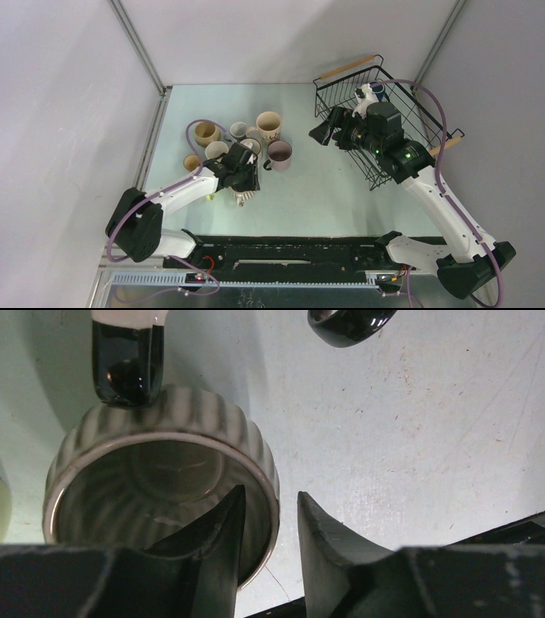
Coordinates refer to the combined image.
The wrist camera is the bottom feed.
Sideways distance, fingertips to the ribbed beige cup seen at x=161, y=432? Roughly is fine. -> 3 cm to the left, roughly.
